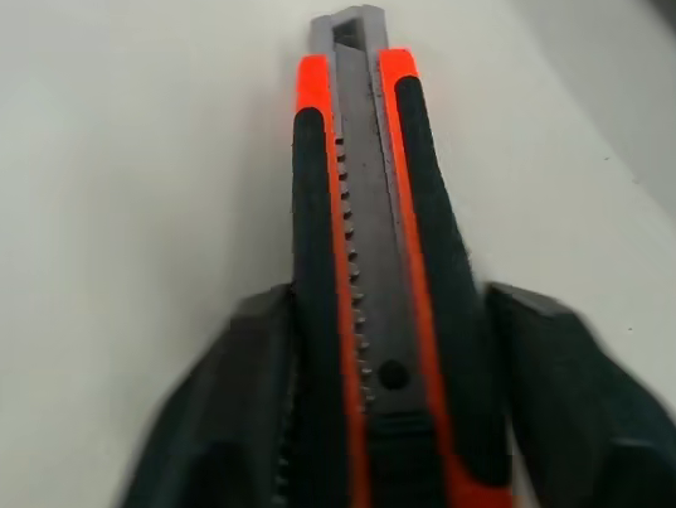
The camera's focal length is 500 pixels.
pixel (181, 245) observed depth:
10 cm.
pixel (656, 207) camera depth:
10 cm.
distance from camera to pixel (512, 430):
8 cm.
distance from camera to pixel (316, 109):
11 cm.
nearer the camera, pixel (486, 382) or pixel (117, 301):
Pixel (486, 382).
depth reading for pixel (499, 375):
8 cm.
